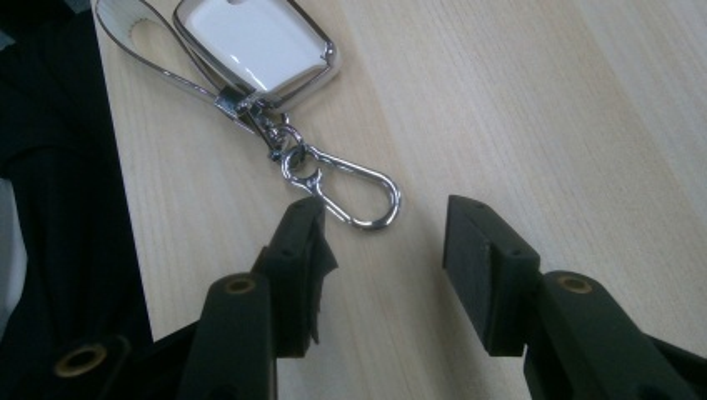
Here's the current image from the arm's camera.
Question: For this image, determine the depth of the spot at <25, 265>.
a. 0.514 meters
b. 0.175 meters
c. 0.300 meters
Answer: b

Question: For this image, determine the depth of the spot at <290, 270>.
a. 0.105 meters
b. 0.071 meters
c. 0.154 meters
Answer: b

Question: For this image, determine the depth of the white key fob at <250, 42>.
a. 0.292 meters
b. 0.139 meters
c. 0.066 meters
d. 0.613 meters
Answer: b

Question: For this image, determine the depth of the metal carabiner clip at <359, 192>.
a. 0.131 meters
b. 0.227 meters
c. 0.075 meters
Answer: a

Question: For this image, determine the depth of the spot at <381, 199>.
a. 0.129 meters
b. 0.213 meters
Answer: a

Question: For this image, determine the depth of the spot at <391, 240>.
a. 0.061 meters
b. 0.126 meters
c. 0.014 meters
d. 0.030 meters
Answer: b

